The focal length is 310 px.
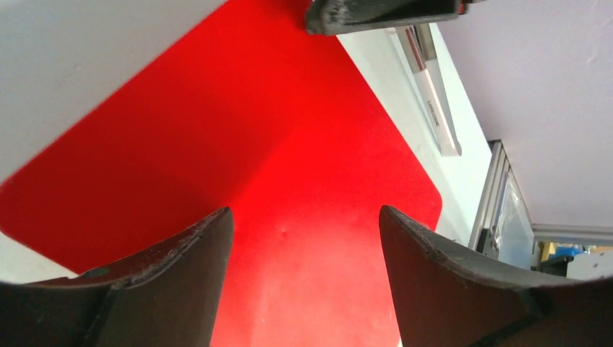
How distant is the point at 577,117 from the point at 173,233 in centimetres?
68.7

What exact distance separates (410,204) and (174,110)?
0.200m

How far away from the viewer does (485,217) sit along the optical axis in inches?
21.99

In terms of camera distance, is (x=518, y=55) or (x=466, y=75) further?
(x=466, y=75)

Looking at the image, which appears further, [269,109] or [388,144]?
[388,144]

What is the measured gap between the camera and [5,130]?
14.8 cm

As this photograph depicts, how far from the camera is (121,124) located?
125 mm

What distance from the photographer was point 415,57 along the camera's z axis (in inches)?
15.46

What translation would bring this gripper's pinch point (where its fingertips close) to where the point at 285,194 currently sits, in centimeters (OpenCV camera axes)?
(-1.1, -0.6, 2.8)

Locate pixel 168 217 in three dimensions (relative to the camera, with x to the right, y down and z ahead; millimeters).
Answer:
(-61, 19, 134)

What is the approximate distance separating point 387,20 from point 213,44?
97 mm

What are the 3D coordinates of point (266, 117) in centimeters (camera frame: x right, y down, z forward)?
(-2.3, -3.1, 17.0)

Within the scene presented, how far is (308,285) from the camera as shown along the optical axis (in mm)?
183

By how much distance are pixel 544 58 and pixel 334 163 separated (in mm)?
506

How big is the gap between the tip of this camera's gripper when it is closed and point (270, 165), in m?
0.036

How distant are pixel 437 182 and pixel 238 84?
0.367 meters

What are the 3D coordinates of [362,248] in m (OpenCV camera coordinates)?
(0.038, 0.052, 0.218)

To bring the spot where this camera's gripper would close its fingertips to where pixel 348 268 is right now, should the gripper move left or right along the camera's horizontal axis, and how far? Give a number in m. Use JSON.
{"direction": "right", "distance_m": 0.029}

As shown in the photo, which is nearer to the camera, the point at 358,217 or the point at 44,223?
the point at 44,223

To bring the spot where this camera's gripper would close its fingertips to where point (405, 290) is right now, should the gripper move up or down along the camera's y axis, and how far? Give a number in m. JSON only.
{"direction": "down", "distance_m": 0.023}

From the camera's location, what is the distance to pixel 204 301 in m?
0.110

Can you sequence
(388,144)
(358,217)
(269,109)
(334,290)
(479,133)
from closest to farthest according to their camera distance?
1. (269,109)
2. (334,290)
3. (358,217)
4. (388,144)
5. (479,133)

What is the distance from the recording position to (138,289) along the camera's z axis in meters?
0.067

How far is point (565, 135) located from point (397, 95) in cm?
41.6

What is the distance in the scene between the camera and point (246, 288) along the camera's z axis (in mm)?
157

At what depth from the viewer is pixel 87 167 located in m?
0.117

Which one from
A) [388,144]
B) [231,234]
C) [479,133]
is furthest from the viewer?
[479,133]
